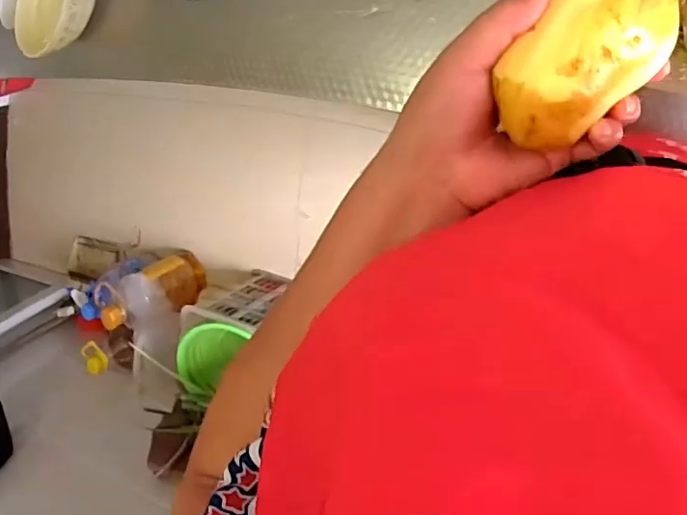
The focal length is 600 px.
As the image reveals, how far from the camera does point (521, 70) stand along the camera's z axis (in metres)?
0.245

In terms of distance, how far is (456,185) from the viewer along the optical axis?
0.282 meters

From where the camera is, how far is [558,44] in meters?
0.236

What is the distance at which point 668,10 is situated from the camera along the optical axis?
0.224 metres

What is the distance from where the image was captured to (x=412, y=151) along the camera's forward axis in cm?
28.3

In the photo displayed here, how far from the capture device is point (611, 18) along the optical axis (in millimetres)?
224

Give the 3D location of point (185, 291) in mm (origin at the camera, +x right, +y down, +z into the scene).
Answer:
(-492, 82, 1786)

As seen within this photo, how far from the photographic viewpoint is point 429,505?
0.137 metres

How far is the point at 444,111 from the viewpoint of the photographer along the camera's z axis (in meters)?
0.273

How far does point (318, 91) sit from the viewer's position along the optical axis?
0.581 metres
